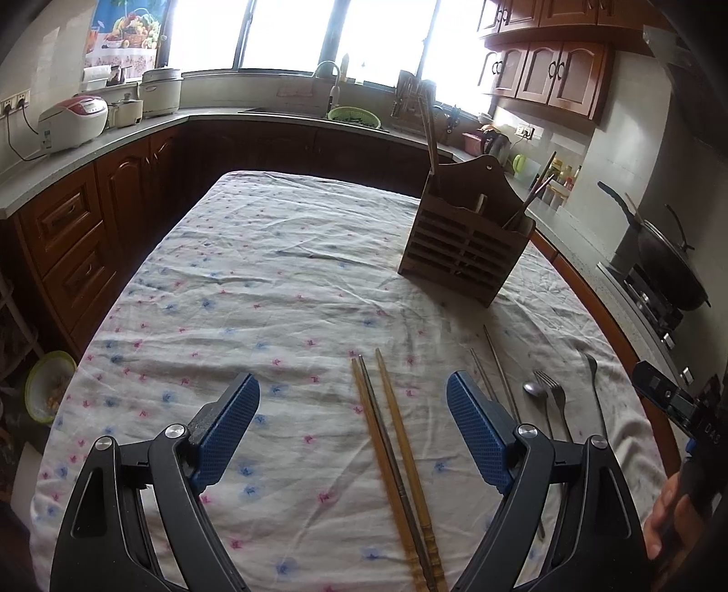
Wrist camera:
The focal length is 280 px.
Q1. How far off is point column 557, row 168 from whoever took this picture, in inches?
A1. 42.0 in.

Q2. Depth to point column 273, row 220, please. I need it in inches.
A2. 16.3 in.

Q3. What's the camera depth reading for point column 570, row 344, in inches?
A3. 13.6 in.

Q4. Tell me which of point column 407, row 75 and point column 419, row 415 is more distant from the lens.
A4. Point column 407, row 75.

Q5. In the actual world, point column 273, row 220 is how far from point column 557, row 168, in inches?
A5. 58.6 in.

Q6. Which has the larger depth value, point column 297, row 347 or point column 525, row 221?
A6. Point column 525, row 221.

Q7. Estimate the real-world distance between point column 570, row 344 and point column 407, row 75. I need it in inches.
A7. 71.1 in.

